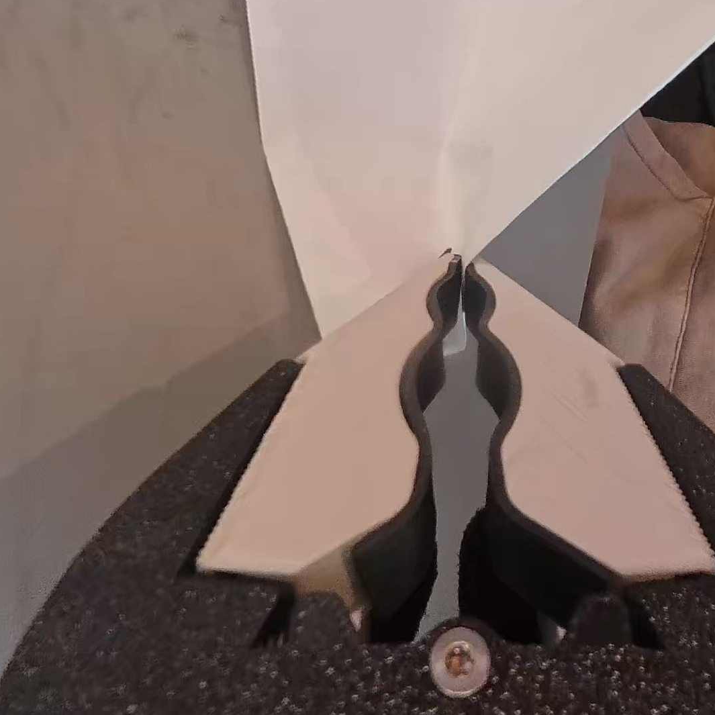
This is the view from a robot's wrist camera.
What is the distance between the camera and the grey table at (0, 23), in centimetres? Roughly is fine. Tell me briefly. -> Along the camera's viewing axis, the grey table at (0, 23) is 11 centimetres out.
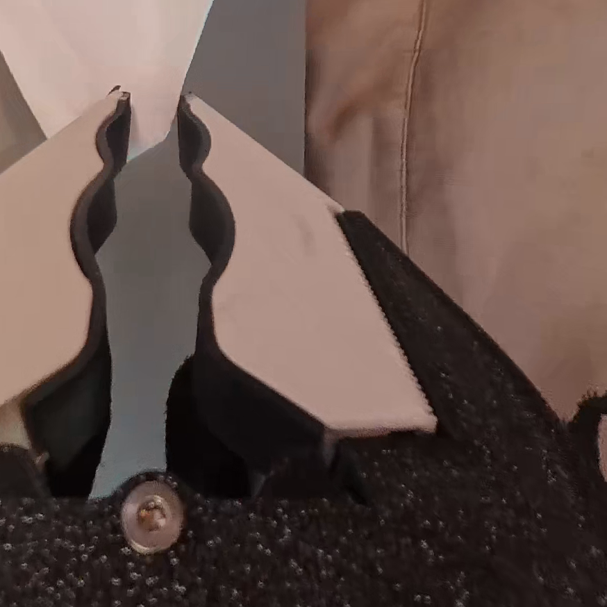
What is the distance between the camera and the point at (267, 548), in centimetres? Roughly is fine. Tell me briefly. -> Along the camera's viewing axis, the point at (267, 548) is 6 centimetres out.
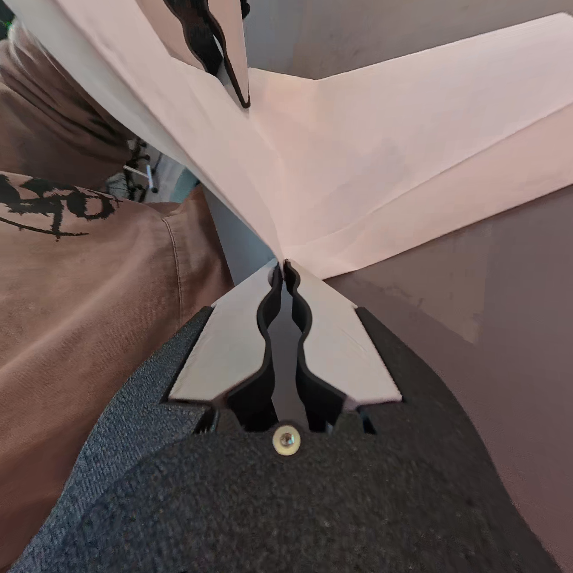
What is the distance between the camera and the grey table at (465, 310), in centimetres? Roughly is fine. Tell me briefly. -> Along the camera's viewing axis, the grey table at (465, 310) is 10 centimetres out.
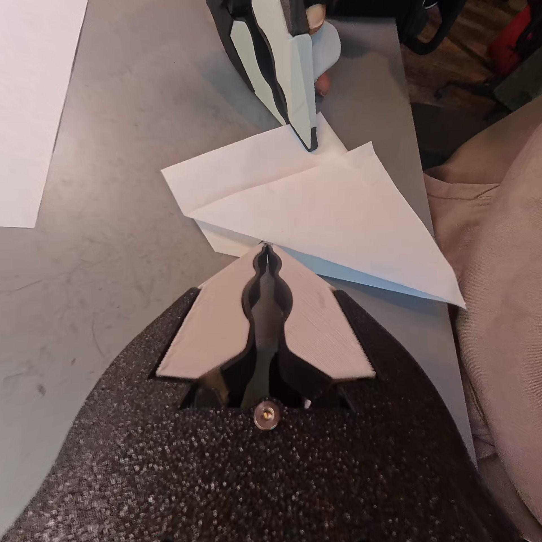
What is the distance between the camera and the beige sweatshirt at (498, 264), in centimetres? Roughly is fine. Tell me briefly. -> Along the camera's viewing axis, the beige sweatshirt at (498, 264) is 17 centimetres out.
